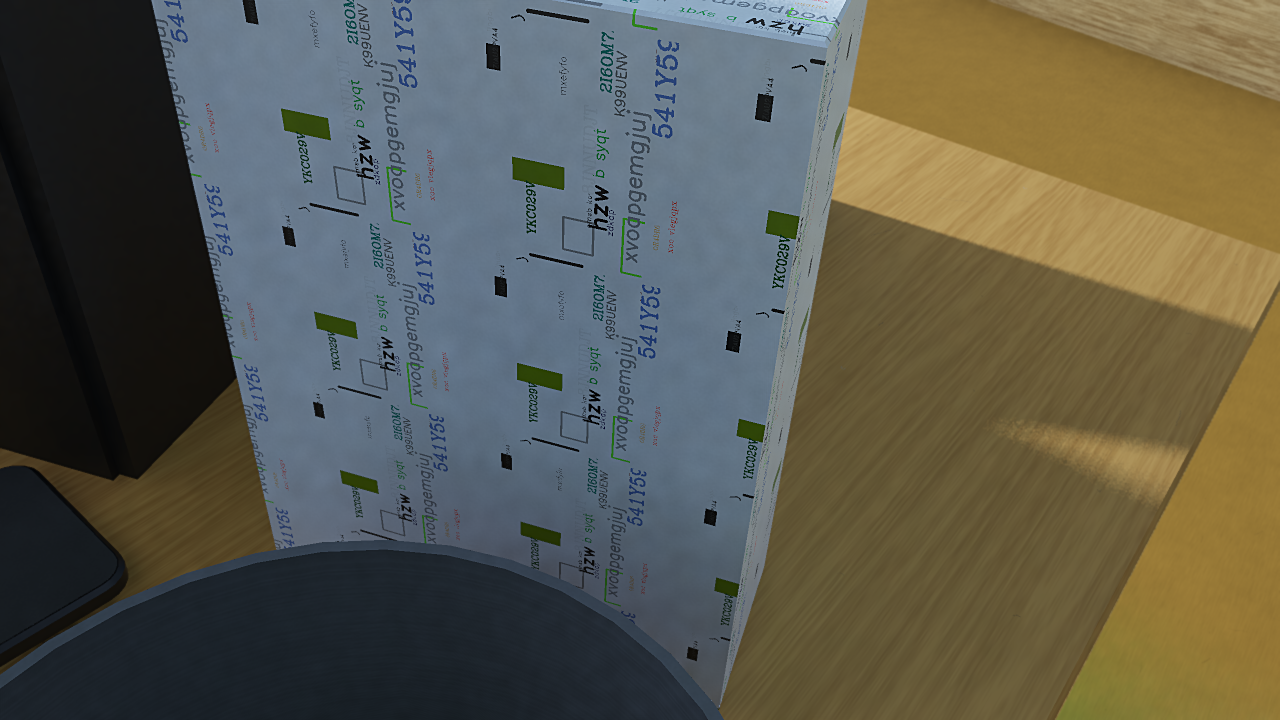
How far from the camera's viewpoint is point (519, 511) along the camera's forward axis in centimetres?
30.8

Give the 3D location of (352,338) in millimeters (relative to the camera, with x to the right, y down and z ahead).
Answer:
(-76, -6, 289)

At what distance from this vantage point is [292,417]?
0.32 meters

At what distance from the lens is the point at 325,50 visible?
23.8cm

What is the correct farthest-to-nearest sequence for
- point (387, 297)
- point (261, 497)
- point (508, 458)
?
point (261, 497), point (508, 458), point (387, 297)

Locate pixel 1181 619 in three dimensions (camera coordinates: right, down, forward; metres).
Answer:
(0.716, 0.343, 1.449)

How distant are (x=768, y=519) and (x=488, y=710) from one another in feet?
0.35

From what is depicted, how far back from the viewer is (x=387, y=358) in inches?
11.37

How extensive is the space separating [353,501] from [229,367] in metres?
0.14

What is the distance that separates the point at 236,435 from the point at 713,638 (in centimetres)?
20.9

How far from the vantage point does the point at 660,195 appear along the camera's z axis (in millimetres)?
233

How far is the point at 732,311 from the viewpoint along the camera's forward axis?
24.5cm

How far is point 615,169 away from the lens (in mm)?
233

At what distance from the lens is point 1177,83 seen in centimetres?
284.9

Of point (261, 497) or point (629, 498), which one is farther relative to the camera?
point (261, 497)

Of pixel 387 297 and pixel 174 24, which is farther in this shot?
pixel 387 297

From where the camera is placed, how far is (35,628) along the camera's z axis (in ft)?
1.10

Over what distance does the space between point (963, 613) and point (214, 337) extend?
0.961ft

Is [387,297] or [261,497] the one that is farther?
[261,497]

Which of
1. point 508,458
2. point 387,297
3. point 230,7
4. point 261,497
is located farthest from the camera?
point 261,497

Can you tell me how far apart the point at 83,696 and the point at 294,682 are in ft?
0.17

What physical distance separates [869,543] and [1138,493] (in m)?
0.11

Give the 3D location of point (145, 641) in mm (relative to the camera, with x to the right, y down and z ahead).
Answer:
(-110, 62, 243)
